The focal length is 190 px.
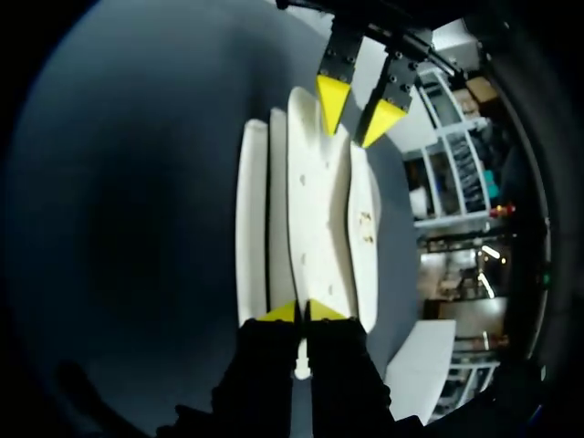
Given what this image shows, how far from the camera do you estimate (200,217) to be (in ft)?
0.406

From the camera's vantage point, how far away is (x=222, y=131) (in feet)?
0.464

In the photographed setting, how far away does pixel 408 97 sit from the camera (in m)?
0.101

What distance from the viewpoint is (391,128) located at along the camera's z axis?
0.452m

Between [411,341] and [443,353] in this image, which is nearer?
[443,353]

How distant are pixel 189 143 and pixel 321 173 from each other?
103 millimetres

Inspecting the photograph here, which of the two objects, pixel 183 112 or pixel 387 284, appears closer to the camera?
pixel 183 112

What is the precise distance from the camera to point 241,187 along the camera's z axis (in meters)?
0.144

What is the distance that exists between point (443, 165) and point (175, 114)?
3.160 meters

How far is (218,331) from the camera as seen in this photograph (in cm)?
11.8

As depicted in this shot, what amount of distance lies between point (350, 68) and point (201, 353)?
0.711ft

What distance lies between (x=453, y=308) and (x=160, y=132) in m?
4.673

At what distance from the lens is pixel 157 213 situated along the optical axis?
0.101m

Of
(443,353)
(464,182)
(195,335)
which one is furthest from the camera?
(464,182)

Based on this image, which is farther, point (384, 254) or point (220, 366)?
point (384, 254)

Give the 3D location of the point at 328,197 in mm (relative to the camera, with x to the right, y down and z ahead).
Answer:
(19, -21, 138)

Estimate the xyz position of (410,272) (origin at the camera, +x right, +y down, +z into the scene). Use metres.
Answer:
(0.300, 0.124, 0.464)

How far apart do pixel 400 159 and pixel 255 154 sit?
1.860ft

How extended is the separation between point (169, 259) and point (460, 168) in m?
2.788

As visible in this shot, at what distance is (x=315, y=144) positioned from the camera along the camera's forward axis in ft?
0.429

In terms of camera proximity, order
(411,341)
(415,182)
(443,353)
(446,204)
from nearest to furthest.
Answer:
(443,353), (411,341), (446,204), (415,182)

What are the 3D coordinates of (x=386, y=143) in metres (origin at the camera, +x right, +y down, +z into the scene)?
(0.238, -0.234, 0.470)

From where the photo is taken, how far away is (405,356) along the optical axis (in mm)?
338
